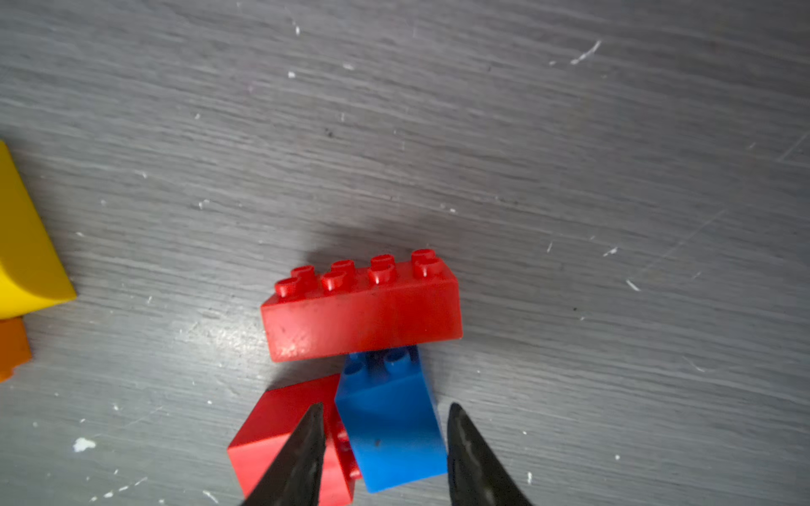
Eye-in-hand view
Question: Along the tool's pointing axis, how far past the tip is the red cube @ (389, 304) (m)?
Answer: 0.014 m

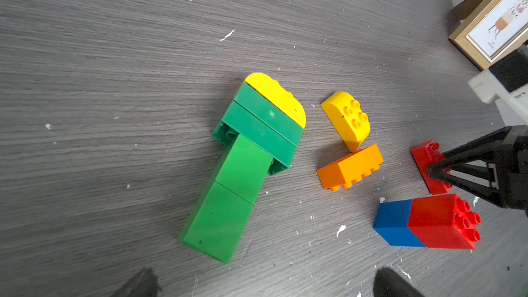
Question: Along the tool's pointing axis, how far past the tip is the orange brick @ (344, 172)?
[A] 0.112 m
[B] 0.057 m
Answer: A

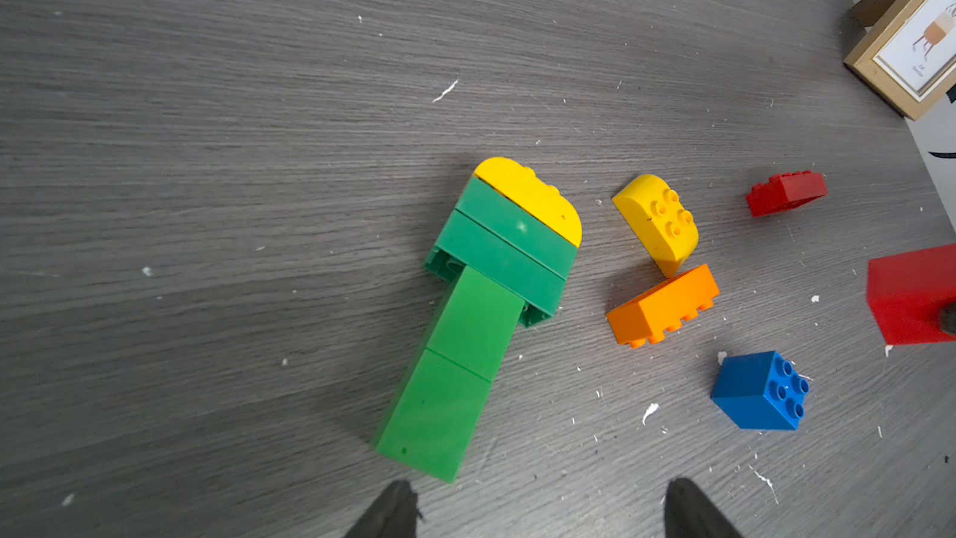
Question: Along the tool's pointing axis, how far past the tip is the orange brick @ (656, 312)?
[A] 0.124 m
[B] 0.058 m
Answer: A

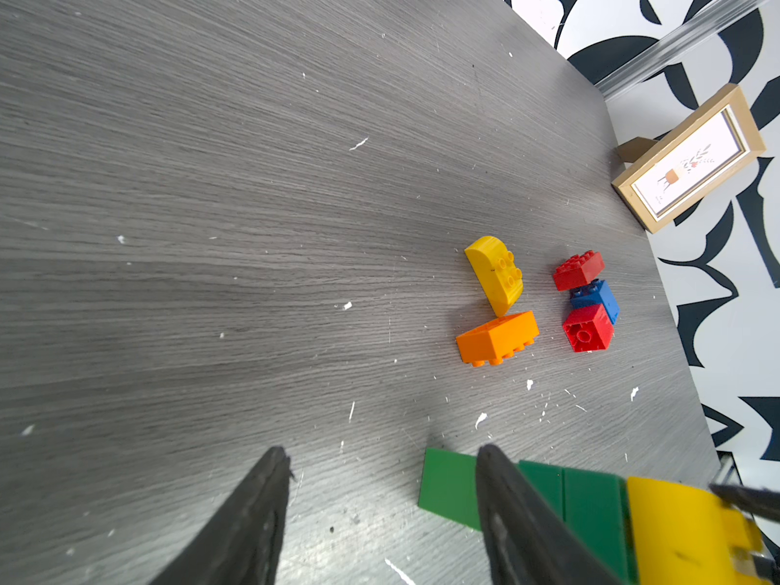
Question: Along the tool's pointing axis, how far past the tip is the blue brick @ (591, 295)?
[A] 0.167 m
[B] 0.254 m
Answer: B

